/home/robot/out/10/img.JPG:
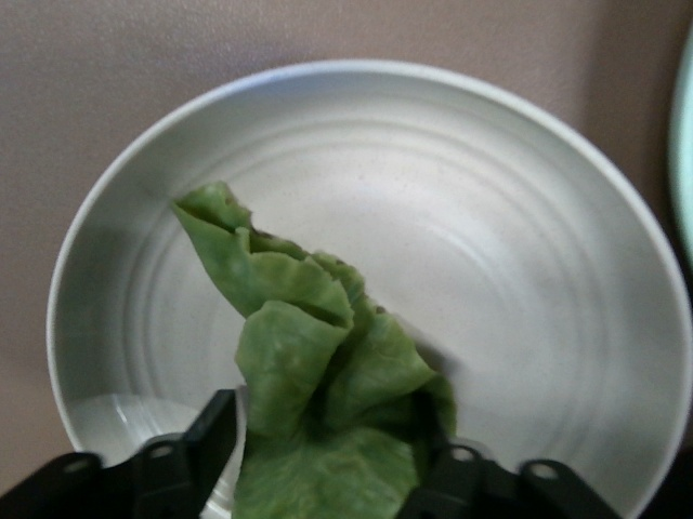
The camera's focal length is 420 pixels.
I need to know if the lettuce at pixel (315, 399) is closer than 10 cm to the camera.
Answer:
Nope
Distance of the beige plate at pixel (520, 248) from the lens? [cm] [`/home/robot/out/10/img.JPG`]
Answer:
12.6 cm
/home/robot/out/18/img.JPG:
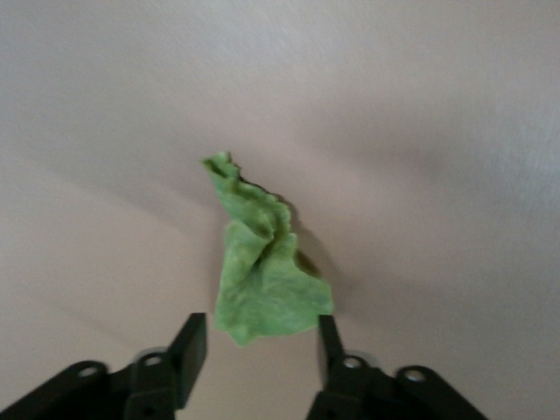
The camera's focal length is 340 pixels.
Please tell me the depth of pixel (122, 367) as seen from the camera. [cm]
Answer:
32.4 cm
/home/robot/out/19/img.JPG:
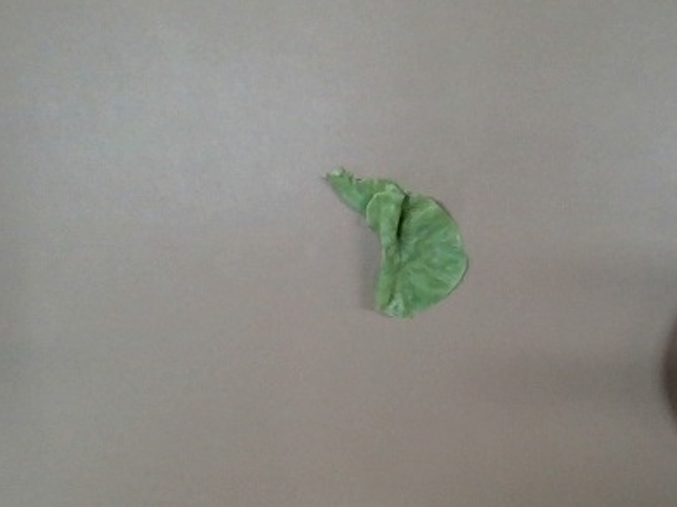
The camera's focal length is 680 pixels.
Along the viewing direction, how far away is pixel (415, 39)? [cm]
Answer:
58.1 cm
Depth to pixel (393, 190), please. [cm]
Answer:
58.3 cm
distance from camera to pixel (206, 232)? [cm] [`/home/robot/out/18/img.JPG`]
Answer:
24.7 cm
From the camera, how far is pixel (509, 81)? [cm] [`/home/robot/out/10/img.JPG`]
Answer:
12.2 cm
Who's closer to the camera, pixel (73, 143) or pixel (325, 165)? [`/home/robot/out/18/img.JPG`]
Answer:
Pixel (325, 165)
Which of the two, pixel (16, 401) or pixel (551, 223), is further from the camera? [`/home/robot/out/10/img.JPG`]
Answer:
Pixel (16, 401)
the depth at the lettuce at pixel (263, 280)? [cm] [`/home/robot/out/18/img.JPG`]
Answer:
23.4 cm
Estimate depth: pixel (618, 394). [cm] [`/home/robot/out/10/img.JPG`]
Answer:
13.1 cm
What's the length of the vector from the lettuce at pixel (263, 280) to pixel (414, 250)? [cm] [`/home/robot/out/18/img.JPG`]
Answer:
10.2 cm
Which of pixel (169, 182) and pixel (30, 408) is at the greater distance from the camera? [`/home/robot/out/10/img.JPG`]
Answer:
Pixel (30, 408)
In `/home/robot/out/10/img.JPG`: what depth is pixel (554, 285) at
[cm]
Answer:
12.7 cm
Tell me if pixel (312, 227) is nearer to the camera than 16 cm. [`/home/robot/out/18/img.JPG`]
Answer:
Nope
